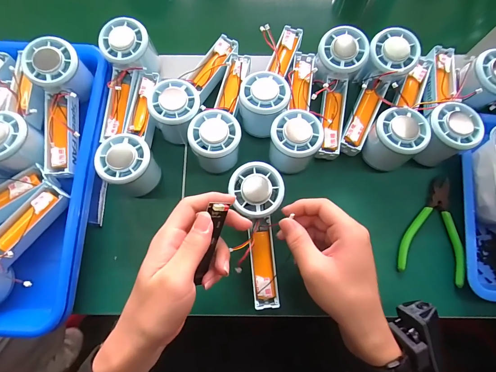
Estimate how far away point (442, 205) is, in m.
0.329
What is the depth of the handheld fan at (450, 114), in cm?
34.4
